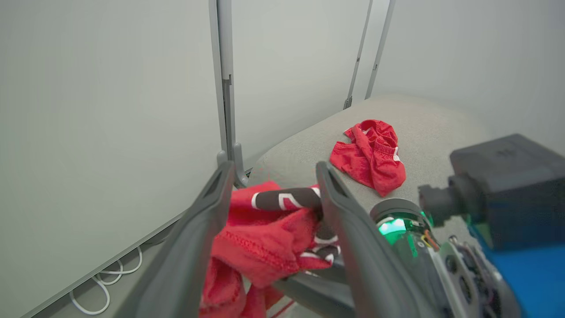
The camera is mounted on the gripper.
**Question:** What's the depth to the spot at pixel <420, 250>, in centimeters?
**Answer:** 13 centimeters

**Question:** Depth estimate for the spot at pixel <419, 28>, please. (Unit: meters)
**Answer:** 1.17 meters

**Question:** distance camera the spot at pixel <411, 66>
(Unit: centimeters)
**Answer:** 127 centimeters

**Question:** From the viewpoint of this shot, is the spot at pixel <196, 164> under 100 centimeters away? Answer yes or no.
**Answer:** yes

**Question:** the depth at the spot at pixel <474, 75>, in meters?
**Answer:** 1.06 meters

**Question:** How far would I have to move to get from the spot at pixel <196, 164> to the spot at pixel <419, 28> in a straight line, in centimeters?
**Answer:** 136 centimeters

